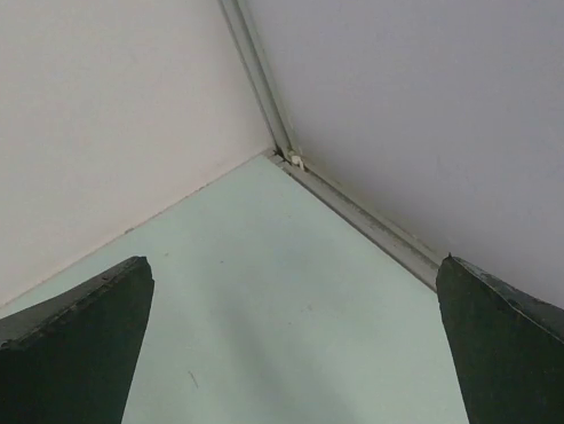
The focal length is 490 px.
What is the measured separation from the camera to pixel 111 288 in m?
0.12

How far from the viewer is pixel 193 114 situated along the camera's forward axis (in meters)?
0.74

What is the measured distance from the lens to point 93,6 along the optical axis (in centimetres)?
62.1

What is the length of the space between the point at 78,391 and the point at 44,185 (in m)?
0.65

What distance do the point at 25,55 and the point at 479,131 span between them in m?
0.54

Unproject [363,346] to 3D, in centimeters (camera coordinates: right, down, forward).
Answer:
(7.7, 12.7, 46.3)

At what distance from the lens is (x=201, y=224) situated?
2.296 ft

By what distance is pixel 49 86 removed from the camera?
2.084 ft

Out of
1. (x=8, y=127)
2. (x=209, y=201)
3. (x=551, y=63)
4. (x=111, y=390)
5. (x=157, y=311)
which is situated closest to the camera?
(x=111, y=390)

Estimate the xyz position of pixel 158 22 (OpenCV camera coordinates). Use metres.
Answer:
(-0.166, -0.254, 0.663)

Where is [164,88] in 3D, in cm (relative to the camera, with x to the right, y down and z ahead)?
(-16.7, -17.5, 70.3)

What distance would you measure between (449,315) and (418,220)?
43.9 centimetres

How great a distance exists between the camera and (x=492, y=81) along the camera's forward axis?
355 millimetres

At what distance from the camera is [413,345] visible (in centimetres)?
44.6

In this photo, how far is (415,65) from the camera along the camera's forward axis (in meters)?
0.42

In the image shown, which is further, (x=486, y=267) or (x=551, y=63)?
(x=486, y=267)

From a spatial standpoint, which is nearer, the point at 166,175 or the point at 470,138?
the point at 470,138

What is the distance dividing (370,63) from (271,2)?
7.49 inches

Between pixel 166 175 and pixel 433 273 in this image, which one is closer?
pixel 433 273

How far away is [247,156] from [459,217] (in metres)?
0.41

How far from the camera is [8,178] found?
2.152 ft

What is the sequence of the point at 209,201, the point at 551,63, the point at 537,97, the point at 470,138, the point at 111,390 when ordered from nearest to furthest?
1. the point at 111,390
2. the point at 551,63
3. the point at 537,97
4. the point at 470,138
5. the point at 209,201

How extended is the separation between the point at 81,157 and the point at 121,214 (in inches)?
4.19
